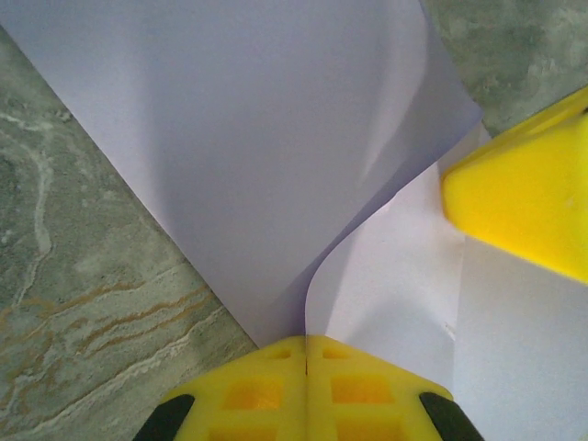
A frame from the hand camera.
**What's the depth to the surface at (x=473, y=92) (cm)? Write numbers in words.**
Twelve centimetres

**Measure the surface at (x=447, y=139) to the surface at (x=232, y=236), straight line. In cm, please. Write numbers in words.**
Seven centimetres

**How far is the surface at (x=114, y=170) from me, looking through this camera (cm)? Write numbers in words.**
Eight centimetres

